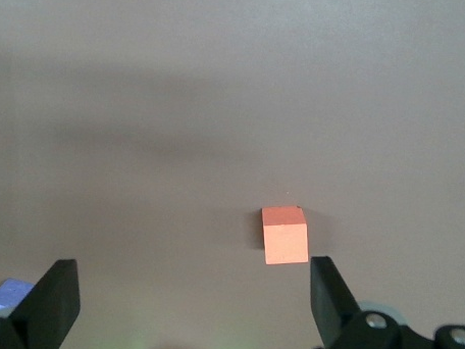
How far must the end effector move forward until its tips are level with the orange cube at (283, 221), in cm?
Estimated 38.3 centimeters.
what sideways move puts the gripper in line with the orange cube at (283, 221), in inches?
For the orange cube at (283, 221): 4.0 inches right.
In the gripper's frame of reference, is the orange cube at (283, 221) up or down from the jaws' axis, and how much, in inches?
You'd move 5.2 inches down.
